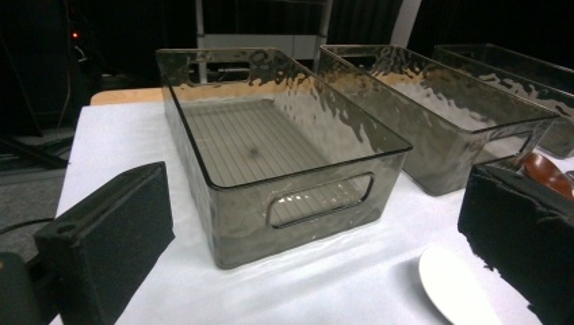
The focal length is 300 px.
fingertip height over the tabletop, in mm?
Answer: The tips are 114 mm up.
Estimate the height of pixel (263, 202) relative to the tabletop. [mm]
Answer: It's 59 mm up.
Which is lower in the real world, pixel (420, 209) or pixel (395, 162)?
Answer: Pixel (420, 209) is lower.
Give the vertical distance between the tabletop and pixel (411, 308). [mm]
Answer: It's 0 mm up.
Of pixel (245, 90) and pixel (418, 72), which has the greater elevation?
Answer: Pixel (418, 72) is higher.
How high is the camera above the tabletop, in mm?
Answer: It's 186 mm up.
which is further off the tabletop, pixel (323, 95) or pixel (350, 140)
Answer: It's pixel (323, 95).
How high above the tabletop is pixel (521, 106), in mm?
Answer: Its height is 68 mm.
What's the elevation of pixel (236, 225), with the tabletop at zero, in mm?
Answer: Its height is 44 mm.
